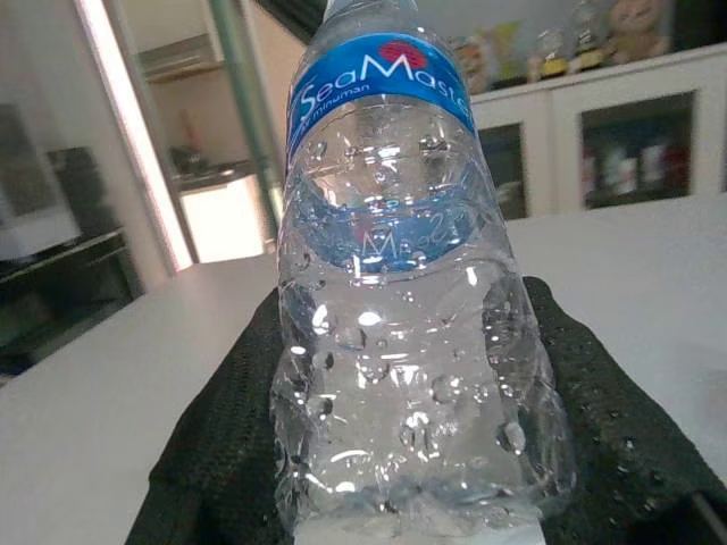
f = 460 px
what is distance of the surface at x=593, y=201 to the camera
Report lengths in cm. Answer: 107.0
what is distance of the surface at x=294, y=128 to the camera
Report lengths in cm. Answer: 10.8
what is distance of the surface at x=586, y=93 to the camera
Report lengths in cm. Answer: 96.6
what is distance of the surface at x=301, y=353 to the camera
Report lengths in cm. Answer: 7.0
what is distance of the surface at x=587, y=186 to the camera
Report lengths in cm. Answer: 105.9
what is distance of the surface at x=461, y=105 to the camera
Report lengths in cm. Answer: 10.7
